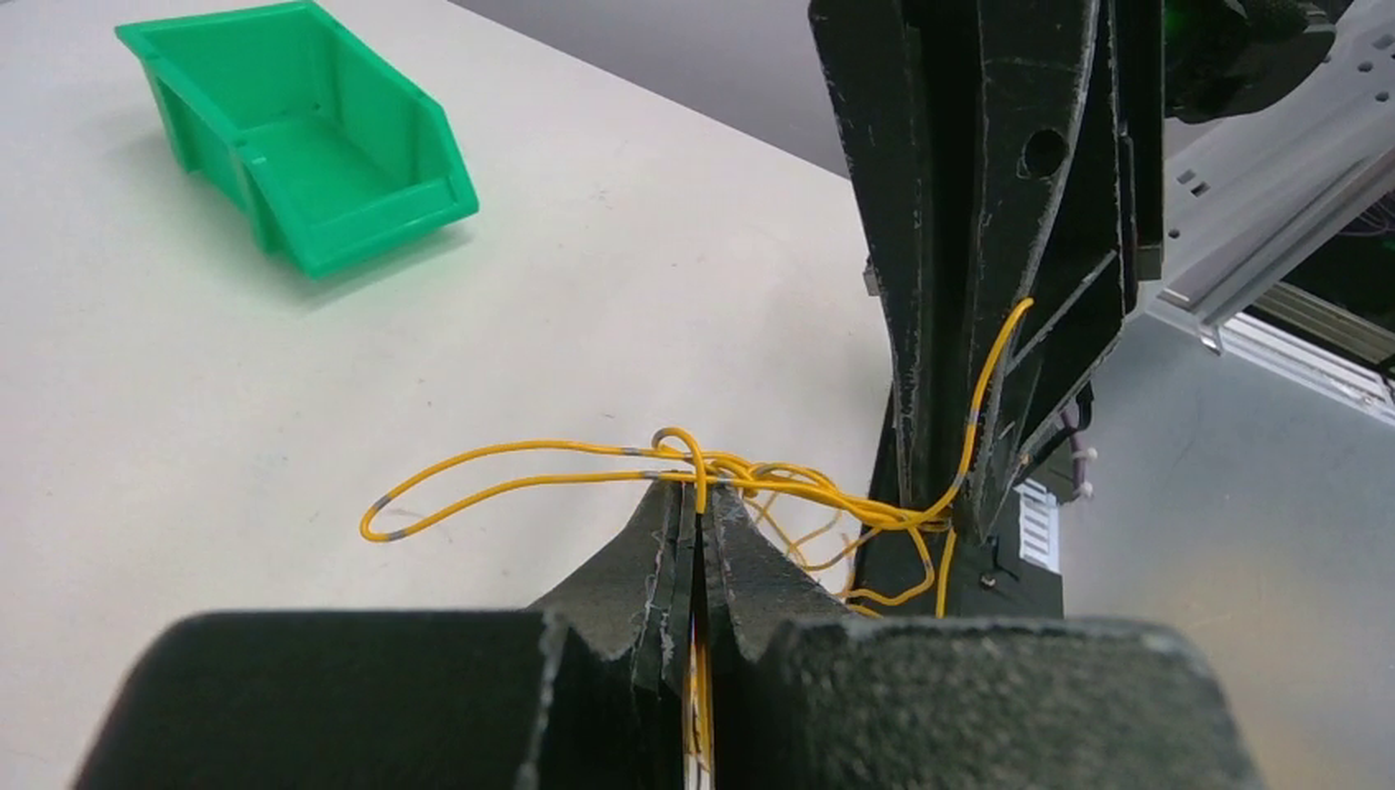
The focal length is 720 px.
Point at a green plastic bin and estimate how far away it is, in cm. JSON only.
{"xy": [311, 132], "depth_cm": 50.8}
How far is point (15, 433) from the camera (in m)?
0.330
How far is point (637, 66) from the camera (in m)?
0.727
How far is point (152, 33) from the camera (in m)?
0.412
